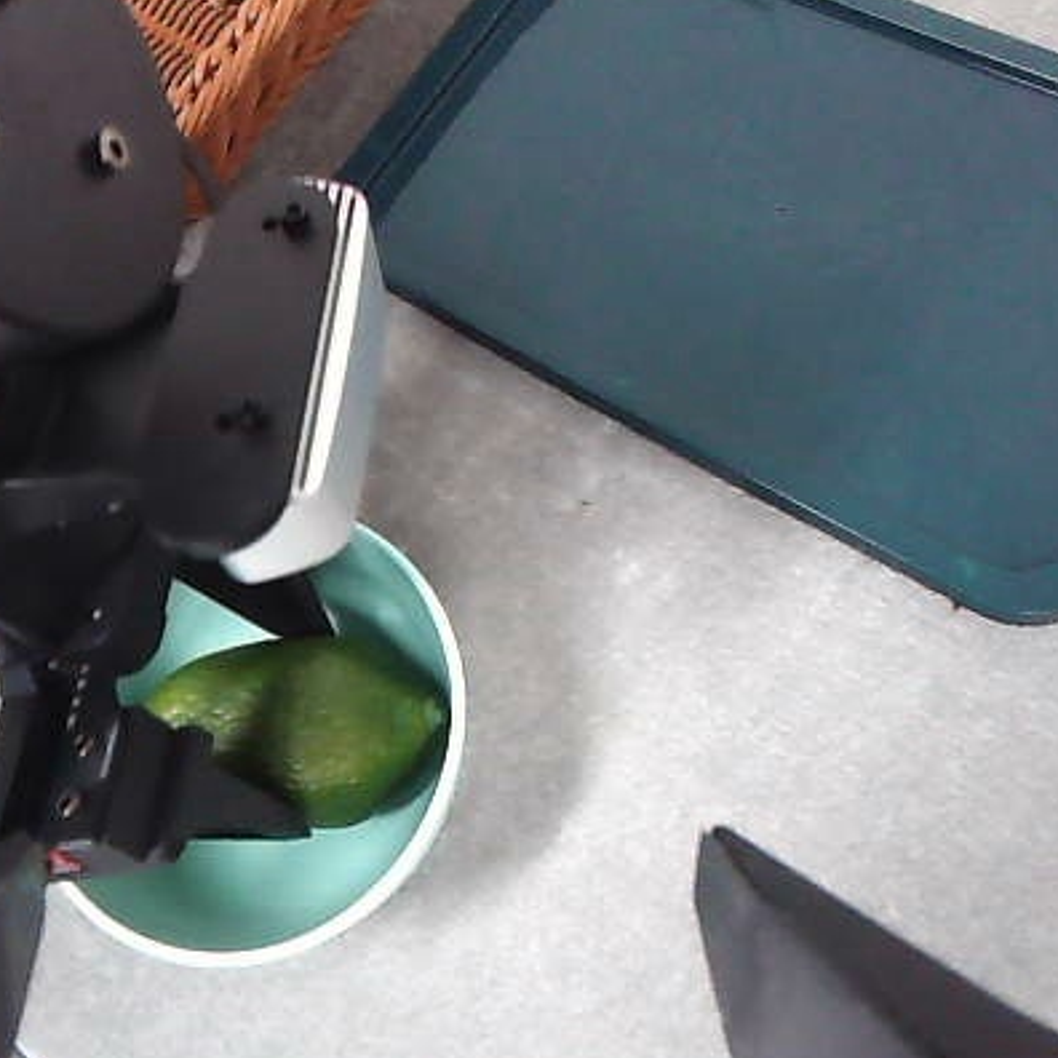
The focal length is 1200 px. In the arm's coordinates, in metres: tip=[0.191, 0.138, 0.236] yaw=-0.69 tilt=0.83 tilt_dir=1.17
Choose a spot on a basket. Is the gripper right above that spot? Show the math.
Basket: at (231, 57)
Going straight down, the gripper lands at: (611, 1020)
Error right in the picture ~ -0.088 m
Error up in the picture ~ 0.278 m
Picture right, in the arm's axes = (cos(yaw), sin(yaw)) = (cos(-0.69), sin(-0.69)) = (0.771, -0.637)
Picture up, in the arm's axes = (-sin(yaw), cos(yaw)) = (0.637, 0.771)
Move = error right * picture right + error up * picture up = -0.088 * (0.771, -0.637) + 0.278 * (0.637, 0.771) = (0.109, 0.270) m
New position = tip + move = (0.191, 0.138) + (0.109, 0.270) = (0.300, 0.408) m
Distance to move = sqrt(0.109**2 + 0.270**2) = 0.291 m
Lined up (within 0.02 m)? 0.291 >= 0.02, so no
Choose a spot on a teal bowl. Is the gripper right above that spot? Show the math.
Teal bowl: at (244, 904)
Going straight down, the gripper lands at: (611, 1020)
Error right in the picture ~ -0.091 m
Error up in the picture ~ 0.027 m
Picture right, in the arm's axes = (cos(yaw), sin(yaw)) = (cos(-0.69), sin(-0.69)) = (0.771, -0.637)
Picture up, in the arm's axes = (-sin(yaw), cos(yaw)) = (0.637, 0.771)
Move = error right * picture right + error up * picture up = -0.091 * (0.771, -0.637) + 0.027 * (0.637, 0.771) = (-0.053, 0.079) m
New position = tip + move = (0.191, 0.138) + (-0.053, 0.079) = (0.138, 0.217) m
Distance to move = sqrt((-0.053)**2 + 0.079**2) = 0.095 m
Lined up (within 0.02 m)? 0.095 >= 0.02, so no
